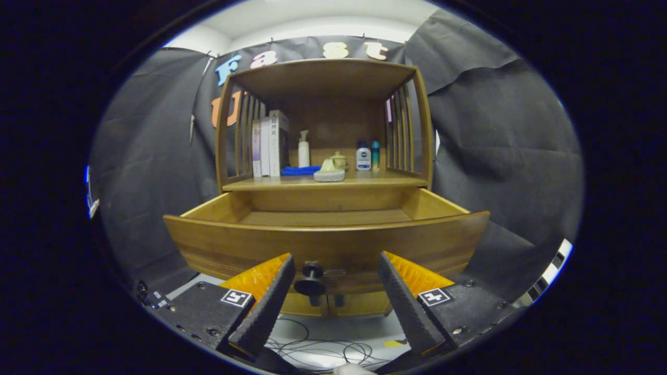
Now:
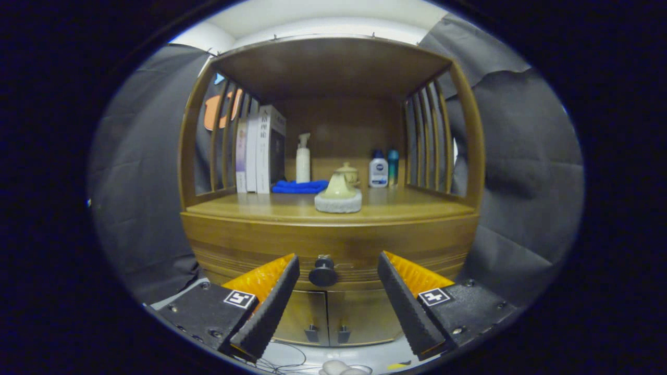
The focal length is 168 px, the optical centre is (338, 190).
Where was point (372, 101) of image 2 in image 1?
[358, 102]
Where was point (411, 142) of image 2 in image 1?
[389, 135]
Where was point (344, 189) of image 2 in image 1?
[332, 167]
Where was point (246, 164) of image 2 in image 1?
[261, 155]
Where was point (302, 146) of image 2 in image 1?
[302, 139]
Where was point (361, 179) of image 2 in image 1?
[350, 164]
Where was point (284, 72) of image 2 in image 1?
[287, 84]
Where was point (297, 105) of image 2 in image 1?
[297, 107]
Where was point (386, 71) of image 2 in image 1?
[366, 80]
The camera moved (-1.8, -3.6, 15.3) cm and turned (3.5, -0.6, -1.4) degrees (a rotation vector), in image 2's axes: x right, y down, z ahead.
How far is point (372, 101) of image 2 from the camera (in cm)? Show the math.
Same point in image 1: (358, 102)
Lens distortion: too large to triangulate
Estimated depth ≈ 52.5 cm
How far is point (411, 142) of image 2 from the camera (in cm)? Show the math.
Same point in image 1: (389, 135)
Lens distortion: too large to triangulate
Estimated depth ≈ 50.3 cm
